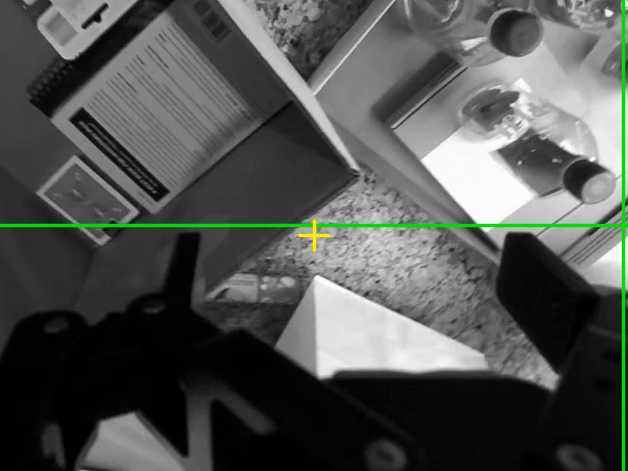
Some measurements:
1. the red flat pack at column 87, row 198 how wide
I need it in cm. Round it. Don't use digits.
nine centimetres
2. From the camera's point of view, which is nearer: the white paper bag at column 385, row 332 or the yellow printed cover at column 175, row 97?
the yellow printed cover
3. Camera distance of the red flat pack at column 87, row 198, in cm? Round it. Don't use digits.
fifty-eight centimetres
